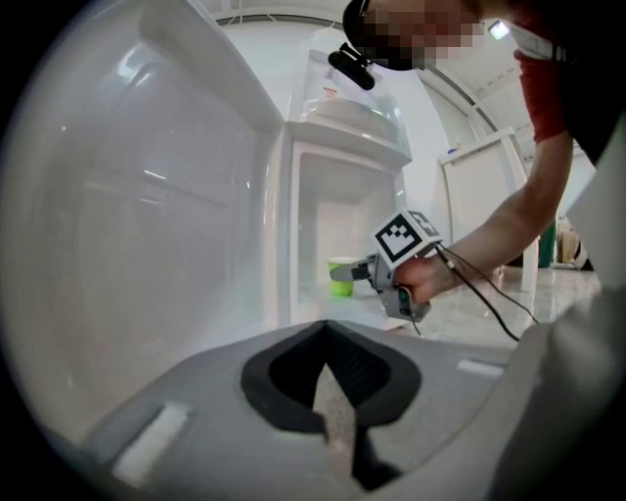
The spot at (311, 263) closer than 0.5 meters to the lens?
Yep

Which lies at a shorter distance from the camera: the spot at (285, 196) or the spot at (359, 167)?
The spot at (285, 196)

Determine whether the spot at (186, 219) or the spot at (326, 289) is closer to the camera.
The spot at (186, 219)

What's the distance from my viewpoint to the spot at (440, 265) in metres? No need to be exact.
Approx. 0.17 meters

